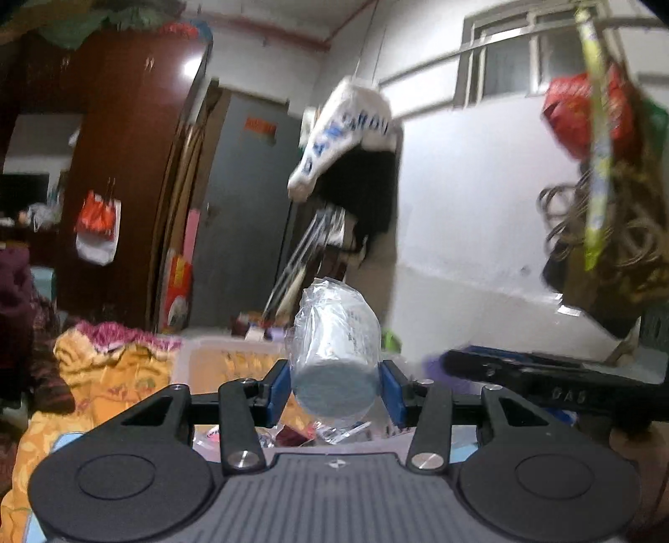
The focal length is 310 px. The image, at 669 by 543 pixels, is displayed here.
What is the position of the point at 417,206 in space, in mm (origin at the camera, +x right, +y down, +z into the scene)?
(342, -373, 1211)

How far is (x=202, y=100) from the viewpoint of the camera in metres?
2.194

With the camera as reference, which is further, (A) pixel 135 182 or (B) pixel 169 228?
(B) pixel 169 228

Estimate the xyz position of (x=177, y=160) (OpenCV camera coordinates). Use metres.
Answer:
(-1.237, -1.079, 2.062)

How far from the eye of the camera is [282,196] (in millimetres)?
2594

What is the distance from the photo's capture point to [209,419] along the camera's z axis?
98 millimetres

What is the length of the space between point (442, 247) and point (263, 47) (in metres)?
2.774

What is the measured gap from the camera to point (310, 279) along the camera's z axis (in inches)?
72.06

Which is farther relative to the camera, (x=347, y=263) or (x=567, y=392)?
(x=347, y=263)

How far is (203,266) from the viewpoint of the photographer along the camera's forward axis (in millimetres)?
2425

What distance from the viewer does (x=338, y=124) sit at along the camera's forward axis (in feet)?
3.549

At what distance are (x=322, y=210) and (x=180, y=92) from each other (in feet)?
4.647

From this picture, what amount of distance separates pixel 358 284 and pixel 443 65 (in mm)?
1172

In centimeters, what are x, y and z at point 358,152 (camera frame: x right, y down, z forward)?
(10.2, -61.5, 122.3)

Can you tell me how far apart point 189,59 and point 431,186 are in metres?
2.037

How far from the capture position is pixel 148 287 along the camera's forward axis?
199.0cm

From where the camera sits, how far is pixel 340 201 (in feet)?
4.009

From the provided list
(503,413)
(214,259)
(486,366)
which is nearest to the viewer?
(503,413)

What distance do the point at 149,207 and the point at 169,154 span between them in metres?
0.405

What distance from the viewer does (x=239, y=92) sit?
2268 mm

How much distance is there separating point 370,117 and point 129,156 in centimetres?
166.0

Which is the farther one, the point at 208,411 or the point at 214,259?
the point at 214,259

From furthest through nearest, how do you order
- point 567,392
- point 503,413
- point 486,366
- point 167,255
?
point 167,255 → point 486,366 → point 567,392 → point 503,413
